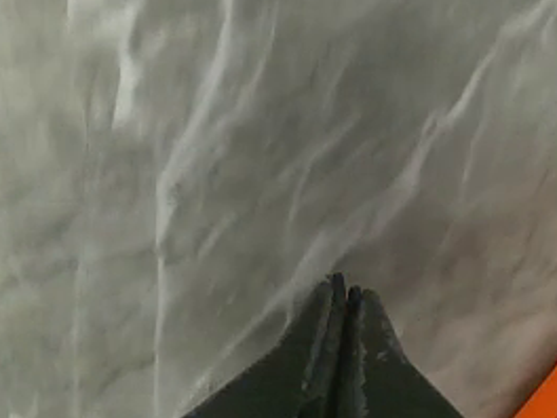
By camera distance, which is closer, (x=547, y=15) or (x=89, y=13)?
(x=89, y=13)

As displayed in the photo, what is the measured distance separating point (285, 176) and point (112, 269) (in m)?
0.036

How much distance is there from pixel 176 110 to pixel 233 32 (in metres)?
0.017

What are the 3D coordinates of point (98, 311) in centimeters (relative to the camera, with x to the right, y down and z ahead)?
(-3.3, 1.9, 15.9)

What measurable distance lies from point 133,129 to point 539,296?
9.7 cm

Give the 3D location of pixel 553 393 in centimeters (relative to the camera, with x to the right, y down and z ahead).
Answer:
(6.3, 4.2, 18.2)

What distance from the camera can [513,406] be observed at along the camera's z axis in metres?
0.190

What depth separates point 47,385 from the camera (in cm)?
16.1

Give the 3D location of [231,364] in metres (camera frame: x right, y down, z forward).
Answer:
(-0.009, 0.031, 0.169)

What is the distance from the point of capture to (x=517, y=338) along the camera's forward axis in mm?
185

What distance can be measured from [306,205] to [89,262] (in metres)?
0.042

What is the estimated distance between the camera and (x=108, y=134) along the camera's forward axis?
5.90 inches

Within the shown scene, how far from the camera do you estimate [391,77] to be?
0.159 metres

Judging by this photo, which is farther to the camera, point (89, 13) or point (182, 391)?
point (182, 391)

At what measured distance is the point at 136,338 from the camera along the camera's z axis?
0.162 metres

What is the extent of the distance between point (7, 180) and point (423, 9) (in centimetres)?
8.2

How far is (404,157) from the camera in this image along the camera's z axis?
16.5 centimetres

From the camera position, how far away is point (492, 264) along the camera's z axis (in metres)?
0.177

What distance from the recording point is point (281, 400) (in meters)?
0.092

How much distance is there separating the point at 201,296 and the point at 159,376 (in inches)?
0.72
